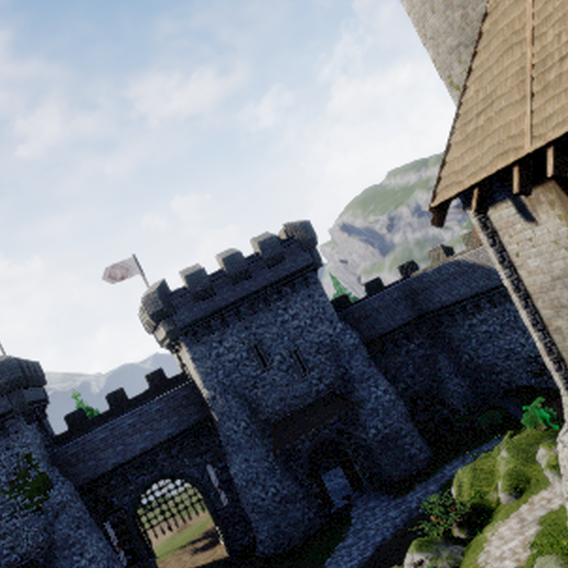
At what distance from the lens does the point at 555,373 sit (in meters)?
13.1

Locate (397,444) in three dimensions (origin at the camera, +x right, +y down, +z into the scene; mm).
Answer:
(7072, 10089, 38206)

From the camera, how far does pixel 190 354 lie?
36.8m

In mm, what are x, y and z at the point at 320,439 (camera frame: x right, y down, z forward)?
(2224, 9696, 37897)

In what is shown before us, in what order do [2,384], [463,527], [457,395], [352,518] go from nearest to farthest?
[463,527]
[2,384]
[352,518]
[457,395]

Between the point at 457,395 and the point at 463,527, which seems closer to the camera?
the point at 463,527

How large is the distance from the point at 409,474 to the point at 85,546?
1936 cm

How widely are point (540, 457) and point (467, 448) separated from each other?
21.3m

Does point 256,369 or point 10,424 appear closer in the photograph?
point 10,424

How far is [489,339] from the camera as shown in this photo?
39.7m

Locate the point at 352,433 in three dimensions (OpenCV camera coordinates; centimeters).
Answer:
(429, 949, 3855)

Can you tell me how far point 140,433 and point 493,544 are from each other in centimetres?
2367

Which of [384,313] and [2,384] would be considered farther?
[384,313]

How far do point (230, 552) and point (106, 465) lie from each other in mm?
9673

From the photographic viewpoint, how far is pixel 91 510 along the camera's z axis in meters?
37.0

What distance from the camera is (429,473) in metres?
36.2

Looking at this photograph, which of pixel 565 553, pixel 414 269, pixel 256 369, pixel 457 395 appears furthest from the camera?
pixel 414 269

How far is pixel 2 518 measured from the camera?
32831 mm

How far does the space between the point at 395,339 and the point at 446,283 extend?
17.6 feet

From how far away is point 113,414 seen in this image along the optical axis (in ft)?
135

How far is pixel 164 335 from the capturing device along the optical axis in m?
38.7

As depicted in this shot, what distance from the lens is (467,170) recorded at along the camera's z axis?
12.5 metres

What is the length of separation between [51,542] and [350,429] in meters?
18.6
